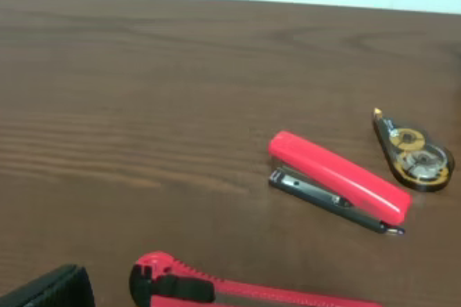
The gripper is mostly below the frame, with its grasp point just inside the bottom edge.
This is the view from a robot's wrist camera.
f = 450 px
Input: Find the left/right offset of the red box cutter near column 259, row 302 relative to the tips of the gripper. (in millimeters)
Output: 20 mm to the left.
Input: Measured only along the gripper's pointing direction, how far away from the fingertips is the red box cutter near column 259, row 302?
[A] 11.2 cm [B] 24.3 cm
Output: A
